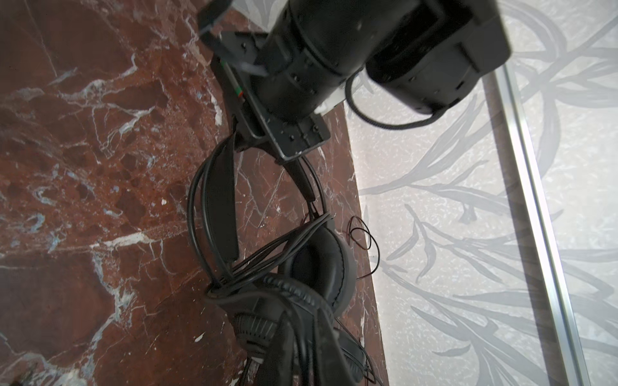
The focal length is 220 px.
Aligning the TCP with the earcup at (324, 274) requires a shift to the right.
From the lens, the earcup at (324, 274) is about 22.0 centimeters away.
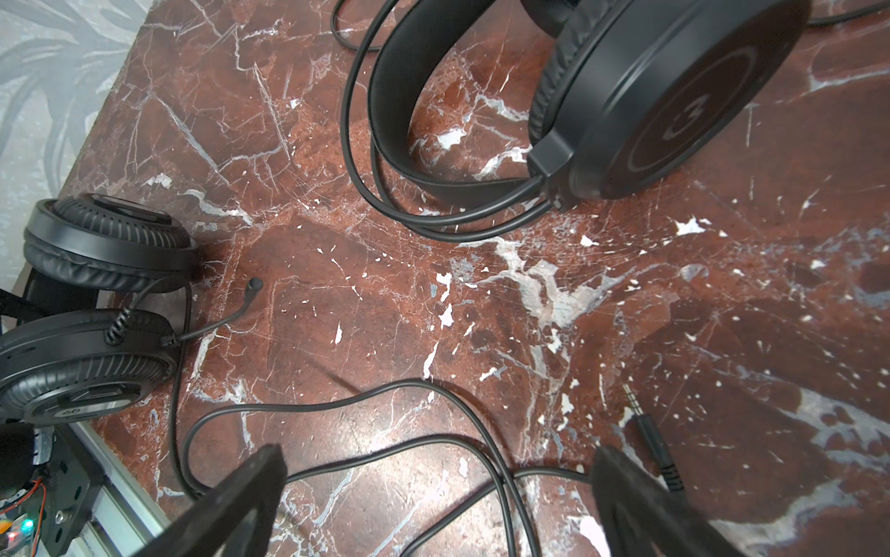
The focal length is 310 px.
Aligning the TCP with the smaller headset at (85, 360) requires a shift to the left.
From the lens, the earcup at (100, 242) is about 21.4 centimeters away.
